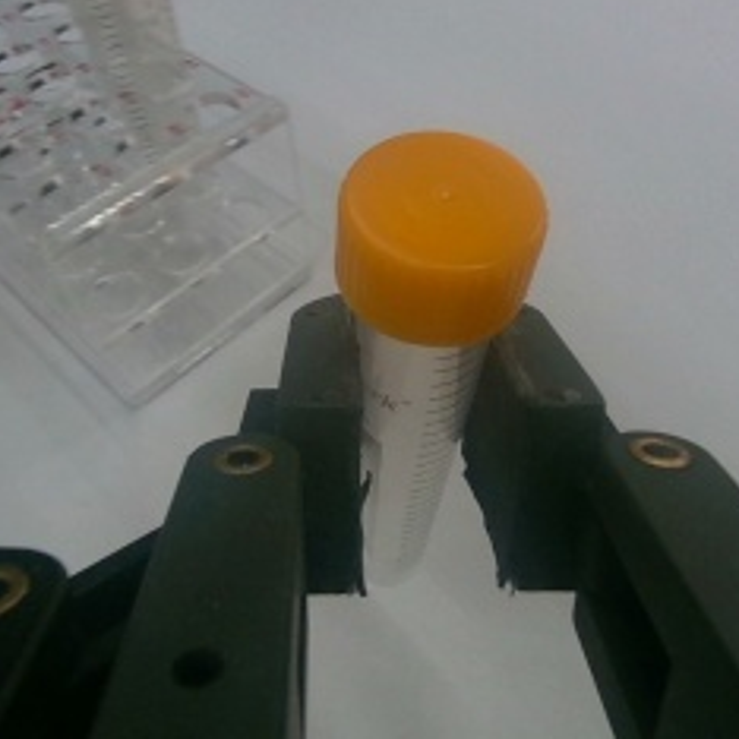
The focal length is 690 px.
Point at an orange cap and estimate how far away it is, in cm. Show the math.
Location: (443, 216)
Opposite edges: (434, 346), (446, 134)
Size in the image = √((446 − 434)² + (346 − 134)²) = 212 px
Actual size ≈ 1.9 cm
Depth = focal length × actual size ÷ size in the image = 690 × 1.9 ÷ 212 = 6.2 cm
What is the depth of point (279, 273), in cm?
25.3
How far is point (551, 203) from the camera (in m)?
0.271
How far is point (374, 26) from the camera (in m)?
0.354
